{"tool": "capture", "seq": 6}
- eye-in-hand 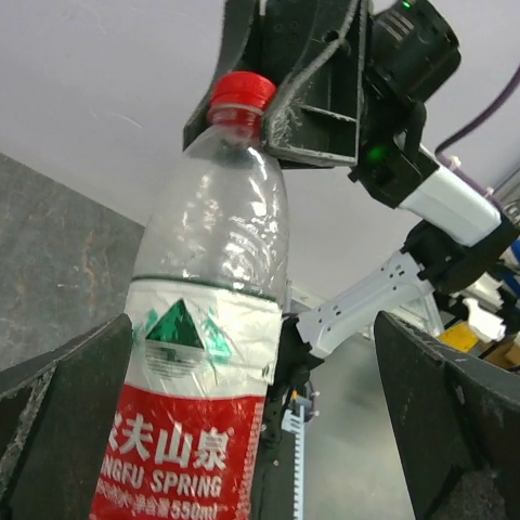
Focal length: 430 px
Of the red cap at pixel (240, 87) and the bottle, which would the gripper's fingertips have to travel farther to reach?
the red cap
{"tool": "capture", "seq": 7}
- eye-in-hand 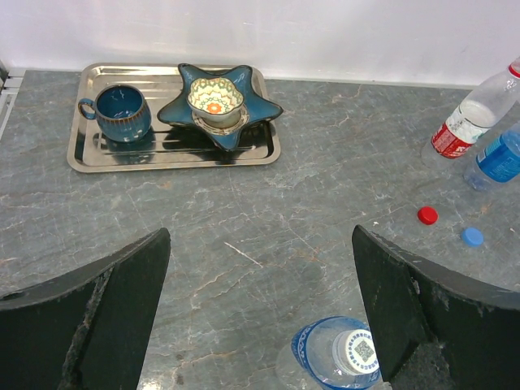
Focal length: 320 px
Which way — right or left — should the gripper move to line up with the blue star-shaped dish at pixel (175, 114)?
left
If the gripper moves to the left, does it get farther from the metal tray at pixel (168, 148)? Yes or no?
no
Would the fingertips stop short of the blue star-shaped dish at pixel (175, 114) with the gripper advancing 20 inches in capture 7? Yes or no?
no
